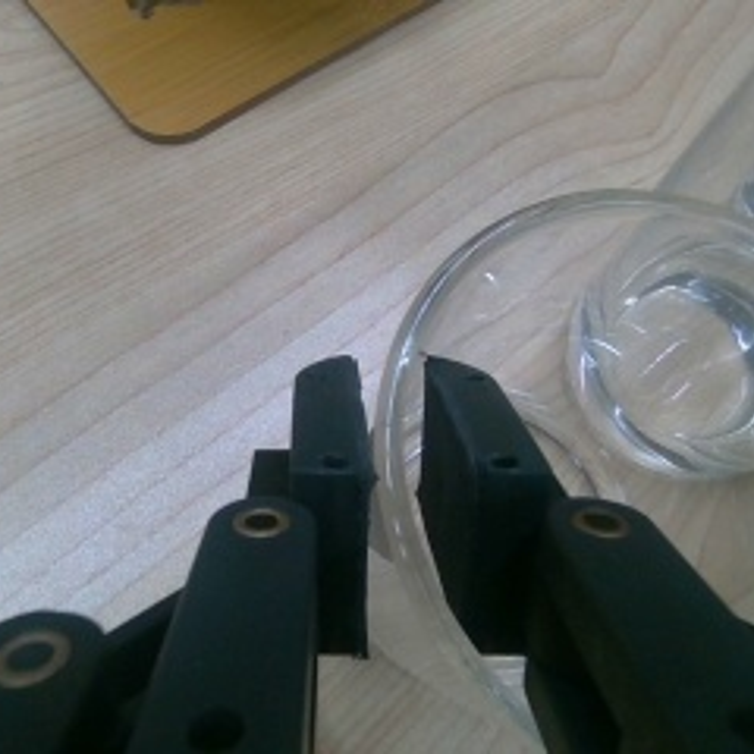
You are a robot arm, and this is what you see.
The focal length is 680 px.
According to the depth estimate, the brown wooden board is 7in from the camera.
